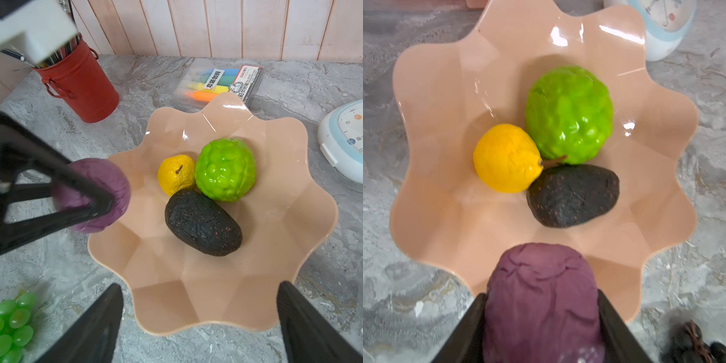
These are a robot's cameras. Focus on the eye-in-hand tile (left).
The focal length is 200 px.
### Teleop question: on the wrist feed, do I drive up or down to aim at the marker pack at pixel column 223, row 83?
Up from the camera's view.

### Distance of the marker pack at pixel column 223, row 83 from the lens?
Roughly 35.1 centimetres.

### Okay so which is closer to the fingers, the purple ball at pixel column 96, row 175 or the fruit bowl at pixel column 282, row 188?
Go with the purple ball.

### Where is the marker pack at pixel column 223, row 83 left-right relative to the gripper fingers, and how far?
4.9 centimetres right, roughly.

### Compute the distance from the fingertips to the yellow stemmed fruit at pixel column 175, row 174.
The yellow stemmed fruit at pixel column 175, row 174 is 15.8 centimetres away.

